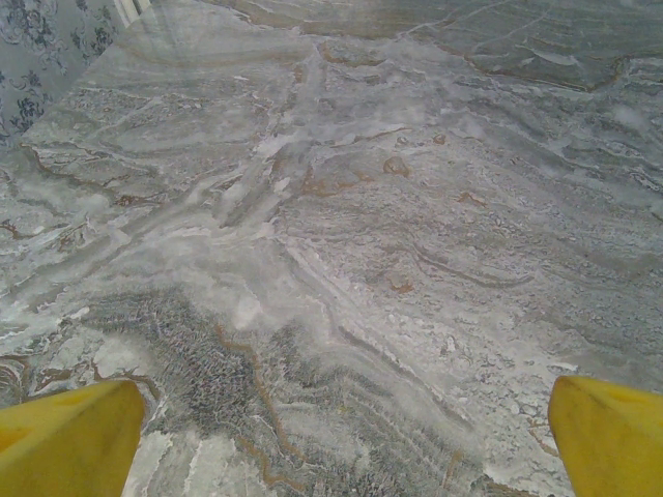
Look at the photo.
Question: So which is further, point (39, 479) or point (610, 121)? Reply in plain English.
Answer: Point (610, 121) is the more distant one.

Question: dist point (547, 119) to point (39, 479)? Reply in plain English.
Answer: Around 0.265 m, point to point.

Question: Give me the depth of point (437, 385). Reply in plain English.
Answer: Roughly 0.147 m from the viewpoint.

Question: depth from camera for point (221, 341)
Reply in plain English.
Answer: Roughly 0.163 m.

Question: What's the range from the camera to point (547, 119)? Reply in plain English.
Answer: Close to 0.234 m.

